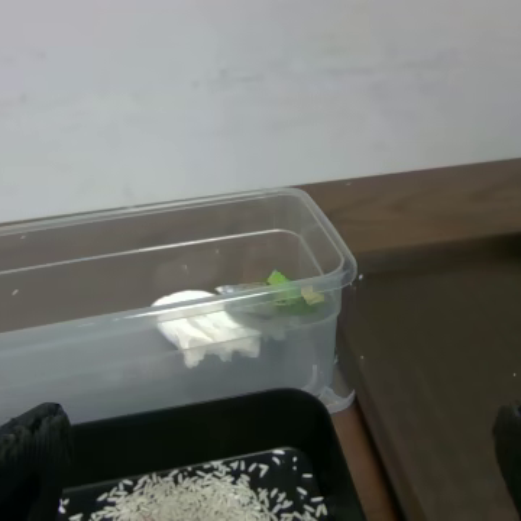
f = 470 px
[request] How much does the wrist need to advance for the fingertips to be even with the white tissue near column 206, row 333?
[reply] 14.4 cm
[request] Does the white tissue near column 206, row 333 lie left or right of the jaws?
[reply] left
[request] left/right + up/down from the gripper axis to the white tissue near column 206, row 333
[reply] 4.1 cm to the left / 7.7 cm down
